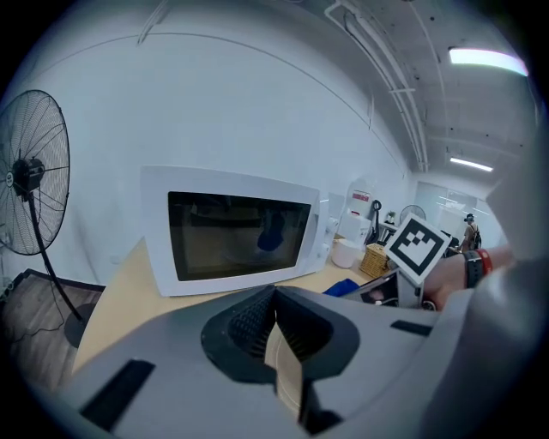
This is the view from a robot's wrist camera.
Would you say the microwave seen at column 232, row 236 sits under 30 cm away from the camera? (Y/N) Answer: Y
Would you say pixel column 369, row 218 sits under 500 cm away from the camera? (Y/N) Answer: Y
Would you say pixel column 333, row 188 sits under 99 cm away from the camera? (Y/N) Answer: N
